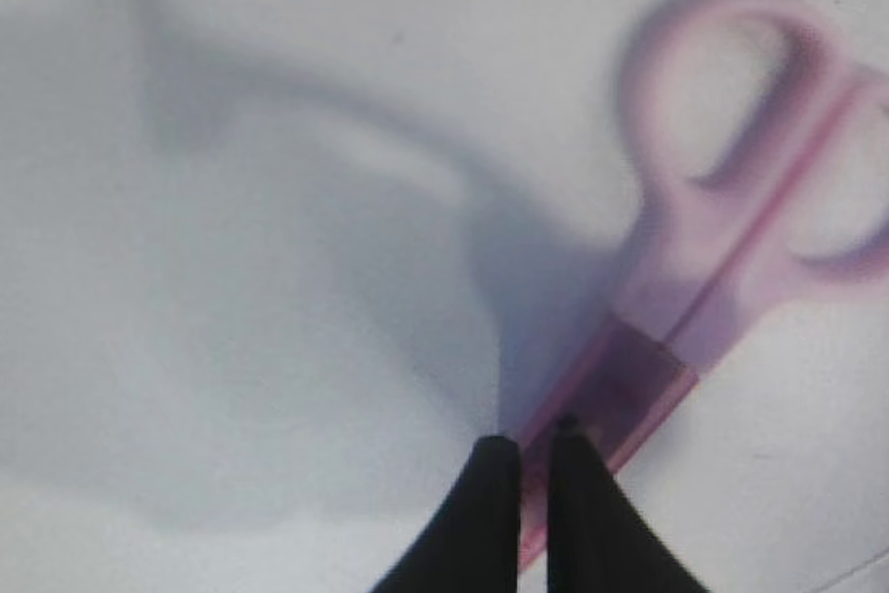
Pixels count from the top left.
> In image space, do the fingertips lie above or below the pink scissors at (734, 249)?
below
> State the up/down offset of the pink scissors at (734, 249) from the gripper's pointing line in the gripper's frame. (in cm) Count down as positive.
-3.2
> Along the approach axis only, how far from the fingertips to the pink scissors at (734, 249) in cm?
2.2
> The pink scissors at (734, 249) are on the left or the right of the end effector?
right
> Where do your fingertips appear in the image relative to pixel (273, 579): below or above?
above
